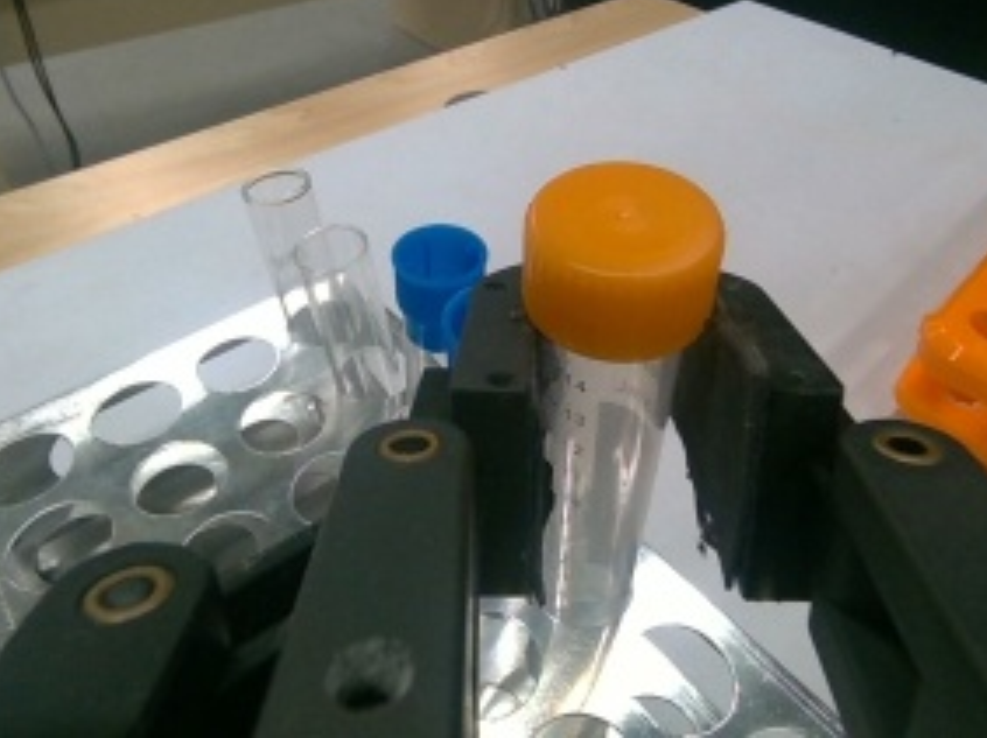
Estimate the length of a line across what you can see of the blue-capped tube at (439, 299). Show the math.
True size ≈ 2.2 cm
Edge pixels: (439, 225), (439, 351)
Apparent size = 351 − 225 = 126 px
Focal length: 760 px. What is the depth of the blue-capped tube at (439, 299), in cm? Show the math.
Distance = focal length × true size / apparent size = 760 × 2.2 / 126 = 13.3 cm
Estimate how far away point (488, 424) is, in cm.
7.8
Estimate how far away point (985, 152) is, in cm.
41.4
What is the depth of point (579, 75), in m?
0.478
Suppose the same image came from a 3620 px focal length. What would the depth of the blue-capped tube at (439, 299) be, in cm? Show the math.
Distance = focal length × true size / apparent size = 3620 × 2.2 / 126 = 63.2 cm
